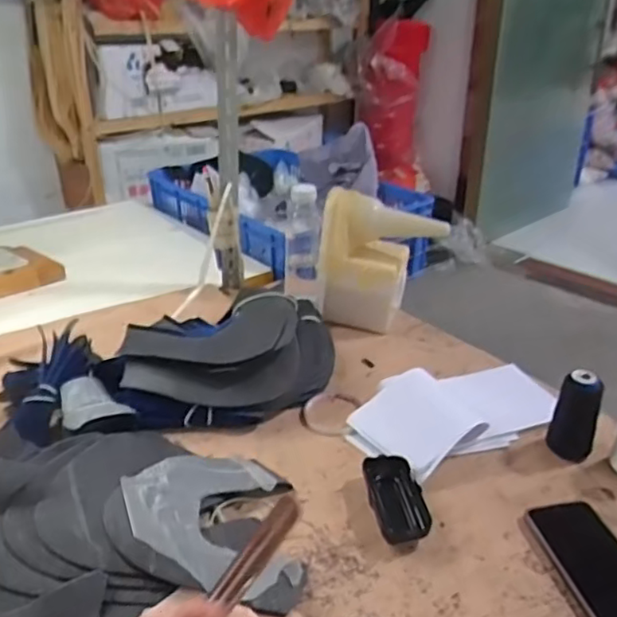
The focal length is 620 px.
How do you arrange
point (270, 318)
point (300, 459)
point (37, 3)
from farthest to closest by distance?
point (37, 3)
point (270, 318)
point (300, 459)

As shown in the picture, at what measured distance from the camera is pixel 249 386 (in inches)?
30.31

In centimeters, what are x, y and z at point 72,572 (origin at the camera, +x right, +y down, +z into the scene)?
(-19.8, 22.2, 53.0)

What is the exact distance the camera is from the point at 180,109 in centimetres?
230.5

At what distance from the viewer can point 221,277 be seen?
103.8cm

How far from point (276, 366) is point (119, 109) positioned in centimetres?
177.5

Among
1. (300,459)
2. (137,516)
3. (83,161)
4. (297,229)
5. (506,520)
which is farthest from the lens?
(83,161)

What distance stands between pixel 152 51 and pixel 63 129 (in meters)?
0.421

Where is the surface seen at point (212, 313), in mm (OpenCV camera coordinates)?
(-150, 7, 982)

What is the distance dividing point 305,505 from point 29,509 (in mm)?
267

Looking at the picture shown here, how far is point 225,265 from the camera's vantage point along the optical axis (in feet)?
3.395

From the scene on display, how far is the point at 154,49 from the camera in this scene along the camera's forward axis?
222.3 centimetres

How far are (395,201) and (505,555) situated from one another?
3.005ft

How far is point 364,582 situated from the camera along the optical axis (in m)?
0.577

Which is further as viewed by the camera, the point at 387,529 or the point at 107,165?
the point at 107,165

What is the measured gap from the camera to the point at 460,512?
0.649 m

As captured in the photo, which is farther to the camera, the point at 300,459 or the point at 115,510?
the point at 300,459

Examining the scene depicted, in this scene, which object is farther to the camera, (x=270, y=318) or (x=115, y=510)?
(x=270, y=318)

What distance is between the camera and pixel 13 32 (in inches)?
83.42

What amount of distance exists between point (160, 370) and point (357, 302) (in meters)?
0.318

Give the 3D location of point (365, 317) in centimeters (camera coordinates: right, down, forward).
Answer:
(8.8, 1.3, 95.5)

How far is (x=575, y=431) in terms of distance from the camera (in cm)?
71.6

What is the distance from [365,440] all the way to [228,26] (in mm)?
605
